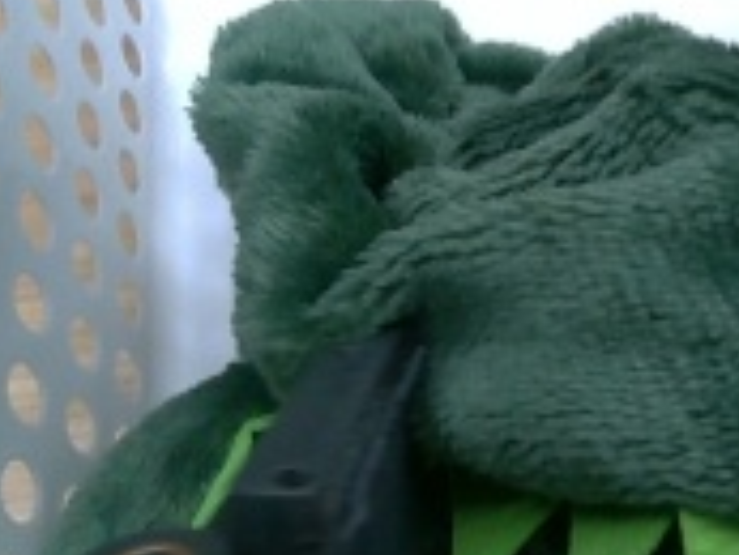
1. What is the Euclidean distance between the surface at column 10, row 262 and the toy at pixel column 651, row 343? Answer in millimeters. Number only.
99
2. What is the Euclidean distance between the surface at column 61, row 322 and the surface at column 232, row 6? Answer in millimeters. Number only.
100
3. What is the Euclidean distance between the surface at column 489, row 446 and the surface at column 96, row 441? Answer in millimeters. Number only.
96
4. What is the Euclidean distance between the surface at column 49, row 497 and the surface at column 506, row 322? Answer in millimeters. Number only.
86
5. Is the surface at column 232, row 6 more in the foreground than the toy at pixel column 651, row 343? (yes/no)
No.
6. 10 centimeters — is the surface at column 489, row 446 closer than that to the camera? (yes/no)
Yes.
